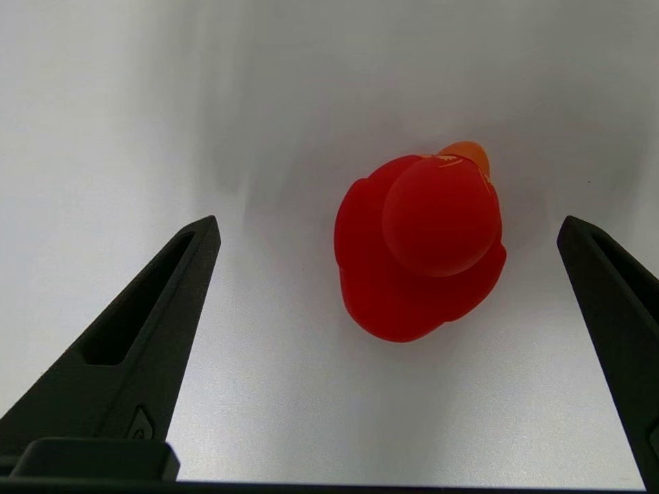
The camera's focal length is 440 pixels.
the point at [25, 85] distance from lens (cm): 17.5
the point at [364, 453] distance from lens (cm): 16.5
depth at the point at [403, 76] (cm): 16.1
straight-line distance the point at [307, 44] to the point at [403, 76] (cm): 3.7
